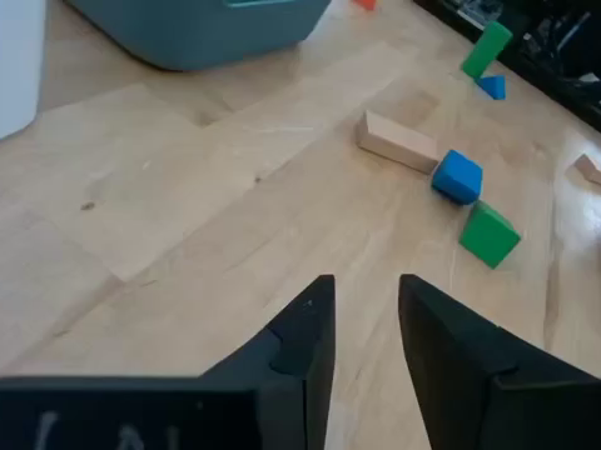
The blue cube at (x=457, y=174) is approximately 3.3 centimeters in width.
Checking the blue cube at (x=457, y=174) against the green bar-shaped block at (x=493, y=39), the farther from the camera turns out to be the green bar-shaped block.
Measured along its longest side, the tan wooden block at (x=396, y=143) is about 6.5 centimeters.
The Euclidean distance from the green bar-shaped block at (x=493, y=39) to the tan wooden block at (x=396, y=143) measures 29.5 centimeters.
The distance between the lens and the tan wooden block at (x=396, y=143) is 28.8 centimeters.
